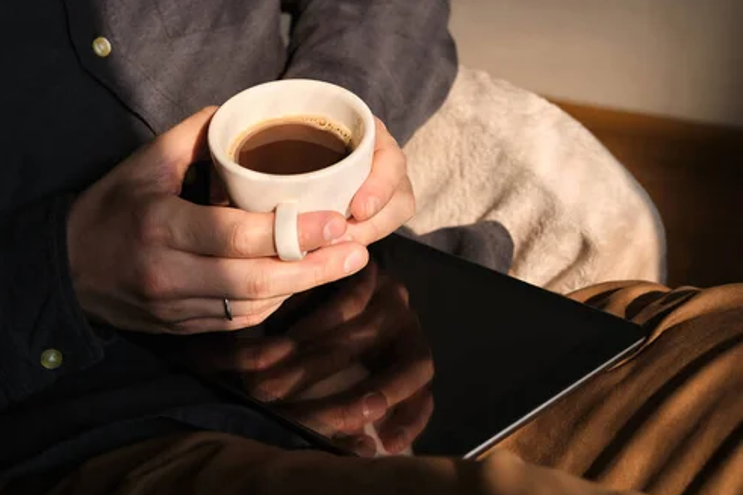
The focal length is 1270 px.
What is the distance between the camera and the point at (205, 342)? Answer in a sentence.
I'd estimate 698 millimeters.
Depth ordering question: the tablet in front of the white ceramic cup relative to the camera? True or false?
False.
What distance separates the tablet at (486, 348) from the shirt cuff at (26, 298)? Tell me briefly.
Estimated: 242 millimeters.
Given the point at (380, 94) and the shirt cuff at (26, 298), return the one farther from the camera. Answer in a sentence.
That would be the point at (380, 94).
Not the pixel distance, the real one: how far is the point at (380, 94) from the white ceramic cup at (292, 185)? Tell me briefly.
Roughly 228 millimeters in a straight line.
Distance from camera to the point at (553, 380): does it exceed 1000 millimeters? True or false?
False.
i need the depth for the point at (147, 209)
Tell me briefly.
Depth: 633 millimeters.
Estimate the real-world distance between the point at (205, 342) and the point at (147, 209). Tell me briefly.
Approximately 100 millimeters.
